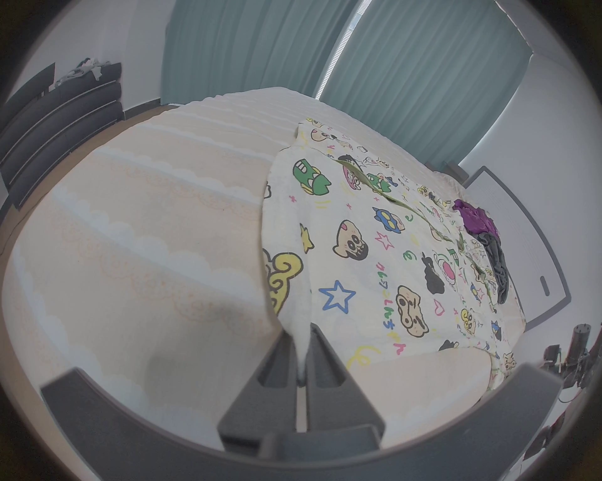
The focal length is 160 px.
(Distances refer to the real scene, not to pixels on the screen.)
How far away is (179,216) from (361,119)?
5.547 ft

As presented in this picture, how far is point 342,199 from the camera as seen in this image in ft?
0.55

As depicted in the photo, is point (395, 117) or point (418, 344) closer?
point (418, 344)

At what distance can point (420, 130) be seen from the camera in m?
1.18

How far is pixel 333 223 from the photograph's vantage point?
13.9 centimetres

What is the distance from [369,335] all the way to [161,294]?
12.6cm

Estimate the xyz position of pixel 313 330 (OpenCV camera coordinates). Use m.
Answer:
(0.007, 0.046, 0.076)

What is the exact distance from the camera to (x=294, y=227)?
0.369 feet

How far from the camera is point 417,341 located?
0.340 ft

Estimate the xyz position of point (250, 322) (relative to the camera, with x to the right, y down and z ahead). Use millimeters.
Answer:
(-26, 43, 77)

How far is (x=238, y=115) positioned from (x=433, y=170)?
2.00 metres

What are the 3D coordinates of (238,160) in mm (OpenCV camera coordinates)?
(-67, -87, 160)

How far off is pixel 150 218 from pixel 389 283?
0.624ft

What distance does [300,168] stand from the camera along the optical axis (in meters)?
0.17

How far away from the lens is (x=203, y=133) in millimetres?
174

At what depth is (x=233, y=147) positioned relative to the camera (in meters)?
0.17

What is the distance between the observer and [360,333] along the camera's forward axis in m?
0.09

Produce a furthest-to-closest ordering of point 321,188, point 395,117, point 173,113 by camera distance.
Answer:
point 395,117 > point 173,113 > point 321,188

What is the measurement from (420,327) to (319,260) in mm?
114

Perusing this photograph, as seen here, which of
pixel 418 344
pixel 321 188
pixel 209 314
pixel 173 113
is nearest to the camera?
pixel 209 314

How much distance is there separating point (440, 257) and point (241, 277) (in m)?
0.27

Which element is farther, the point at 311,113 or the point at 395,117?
the point at 395,117

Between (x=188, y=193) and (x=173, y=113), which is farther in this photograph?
(x=173, y=113)
